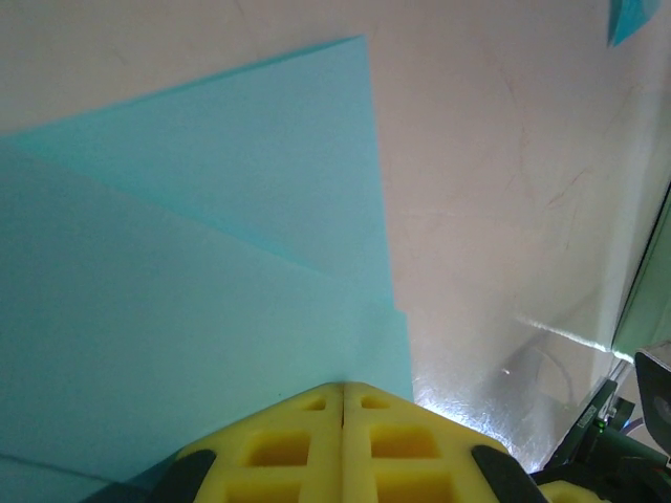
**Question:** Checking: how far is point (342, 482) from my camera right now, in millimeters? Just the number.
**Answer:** 56

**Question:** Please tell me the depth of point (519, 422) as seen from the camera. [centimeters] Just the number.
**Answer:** 22.4

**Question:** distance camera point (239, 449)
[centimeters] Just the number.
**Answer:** 6.4

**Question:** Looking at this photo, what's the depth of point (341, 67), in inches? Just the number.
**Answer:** 2.6

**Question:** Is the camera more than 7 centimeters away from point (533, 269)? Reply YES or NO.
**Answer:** YES

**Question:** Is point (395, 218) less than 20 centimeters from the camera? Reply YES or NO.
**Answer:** YES

